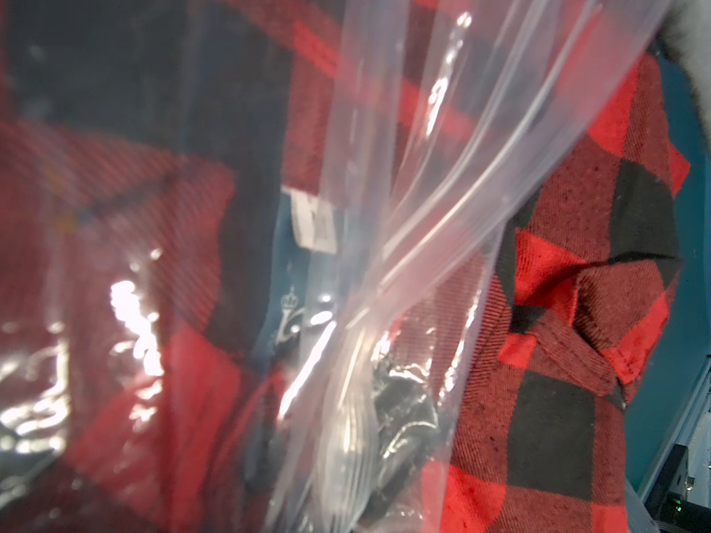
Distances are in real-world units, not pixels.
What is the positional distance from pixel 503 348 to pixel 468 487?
0.148 ft

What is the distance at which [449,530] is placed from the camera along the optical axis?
0.124m

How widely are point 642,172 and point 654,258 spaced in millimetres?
34

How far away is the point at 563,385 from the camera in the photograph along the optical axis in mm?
147

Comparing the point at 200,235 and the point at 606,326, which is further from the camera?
the point at 606,326

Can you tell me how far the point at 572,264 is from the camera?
0.155 m

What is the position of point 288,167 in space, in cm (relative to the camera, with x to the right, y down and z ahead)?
(-1.3, -1.7, 7.2)

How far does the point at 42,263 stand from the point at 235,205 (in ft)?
0.096

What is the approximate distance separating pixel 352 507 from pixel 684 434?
1.665ft

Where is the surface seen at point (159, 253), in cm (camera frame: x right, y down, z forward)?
(-3.1, -0.2, 5.9)

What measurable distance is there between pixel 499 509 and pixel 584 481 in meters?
0.040

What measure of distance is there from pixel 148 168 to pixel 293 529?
7.1 cm

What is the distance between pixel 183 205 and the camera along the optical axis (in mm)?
60

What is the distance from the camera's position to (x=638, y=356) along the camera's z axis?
0.560 ft

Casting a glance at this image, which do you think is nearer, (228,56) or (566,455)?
(228,56)

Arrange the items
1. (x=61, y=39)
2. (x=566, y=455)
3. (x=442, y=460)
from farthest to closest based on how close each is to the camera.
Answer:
(x=566, y=455)
(x=442, y=460)
(x=61, y=39)

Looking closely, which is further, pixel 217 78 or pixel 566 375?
pixel 566 375

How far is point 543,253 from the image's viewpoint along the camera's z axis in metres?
0.146

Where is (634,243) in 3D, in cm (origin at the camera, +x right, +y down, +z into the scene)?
(11.6, -0.9, 17.0)

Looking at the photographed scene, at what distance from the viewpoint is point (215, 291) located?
67 mm

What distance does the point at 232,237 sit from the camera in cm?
6.7

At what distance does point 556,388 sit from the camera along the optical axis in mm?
146

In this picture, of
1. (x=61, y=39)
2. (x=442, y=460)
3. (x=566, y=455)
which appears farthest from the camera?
(x=566, y=455)
